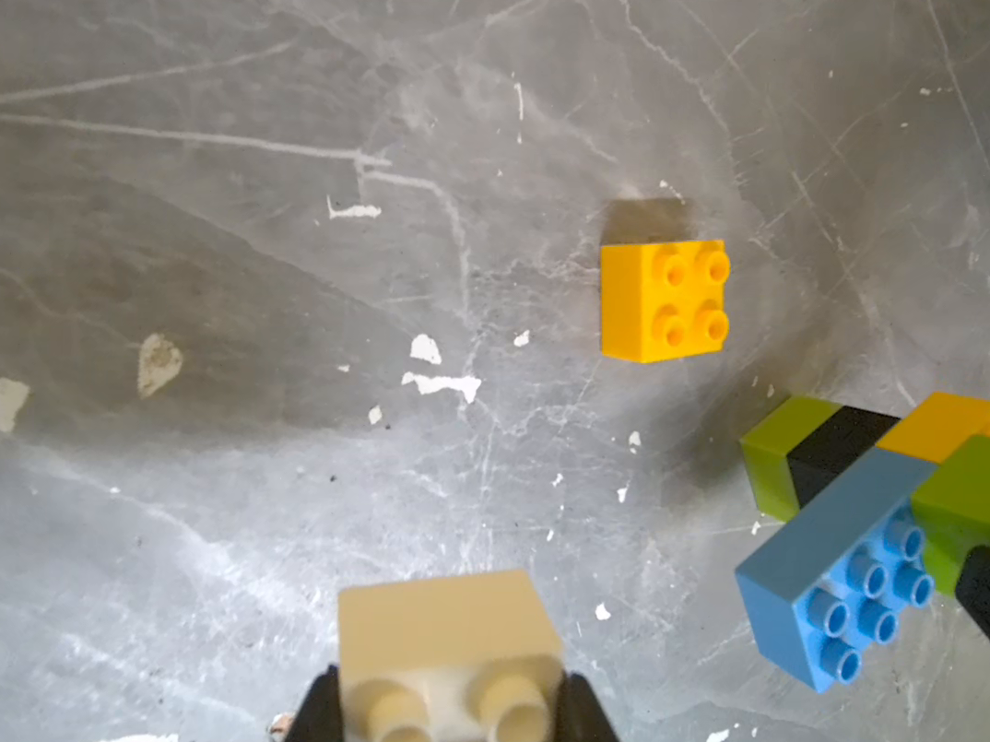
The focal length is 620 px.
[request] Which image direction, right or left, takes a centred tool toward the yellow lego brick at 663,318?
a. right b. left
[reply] a
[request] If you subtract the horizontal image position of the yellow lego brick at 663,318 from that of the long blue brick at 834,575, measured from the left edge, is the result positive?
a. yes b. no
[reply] a
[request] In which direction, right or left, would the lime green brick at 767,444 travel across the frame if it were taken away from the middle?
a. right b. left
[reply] a
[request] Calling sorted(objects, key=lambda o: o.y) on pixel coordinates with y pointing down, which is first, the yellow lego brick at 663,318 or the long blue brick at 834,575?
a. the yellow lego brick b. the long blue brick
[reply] a
